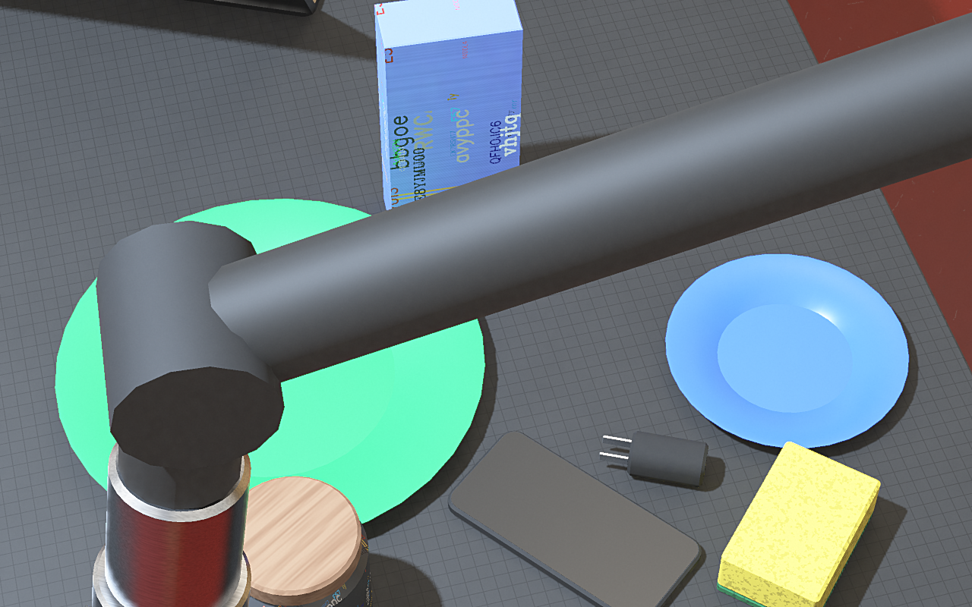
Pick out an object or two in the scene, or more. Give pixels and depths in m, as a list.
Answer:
- box (446,93): 1.355 m
- sponge (798,532): 1.276 m

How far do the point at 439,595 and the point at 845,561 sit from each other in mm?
241

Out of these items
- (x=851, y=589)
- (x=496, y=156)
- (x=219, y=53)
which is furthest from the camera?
(x=219, y=53)

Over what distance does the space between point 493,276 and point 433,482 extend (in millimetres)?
544

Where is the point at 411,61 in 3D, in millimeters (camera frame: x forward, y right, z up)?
(1327, -45, 147)

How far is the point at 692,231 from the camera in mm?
802

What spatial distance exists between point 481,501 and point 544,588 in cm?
6.8

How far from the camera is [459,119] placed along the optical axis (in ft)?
4.515

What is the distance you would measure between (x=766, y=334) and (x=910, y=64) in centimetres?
63.6

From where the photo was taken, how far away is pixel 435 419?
1.353 metres

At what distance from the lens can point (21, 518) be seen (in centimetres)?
132.3

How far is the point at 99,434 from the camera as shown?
134.4cm

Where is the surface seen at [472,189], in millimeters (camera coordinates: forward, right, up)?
(820, -5, 43)

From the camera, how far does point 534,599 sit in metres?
1.290

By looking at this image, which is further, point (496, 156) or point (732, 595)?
point (496, 156)

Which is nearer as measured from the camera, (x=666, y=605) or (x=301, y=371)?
(x=301, y=371)

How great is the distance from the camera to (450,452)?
1332mm

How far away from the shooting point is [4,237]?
4.782ft
